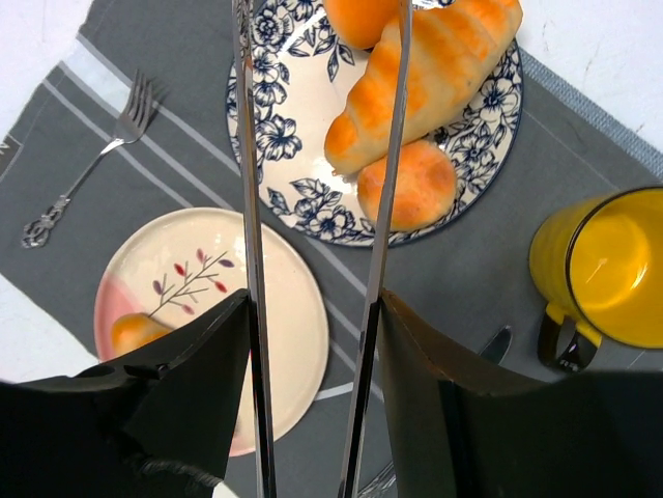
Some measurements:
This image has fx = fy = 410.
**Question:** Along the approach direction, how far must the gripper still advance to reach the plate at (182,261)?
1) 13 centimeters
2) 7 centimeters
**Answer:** 1)

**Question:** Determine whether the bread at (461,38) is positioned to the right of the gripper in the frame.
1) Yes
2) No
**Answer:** 1)

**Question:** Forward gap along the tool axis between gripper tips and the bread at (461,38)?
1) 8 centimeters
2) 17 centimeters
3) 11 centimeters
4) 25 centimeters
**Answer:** 2)

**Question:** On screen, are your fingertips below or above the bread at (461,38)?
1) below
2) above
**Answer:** 1)

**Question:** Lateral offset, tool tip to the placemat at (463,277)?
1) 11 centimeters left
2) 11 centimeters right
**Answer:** 2)

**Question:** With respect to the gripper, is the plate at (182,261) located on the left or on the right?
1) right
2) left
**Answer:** 2)

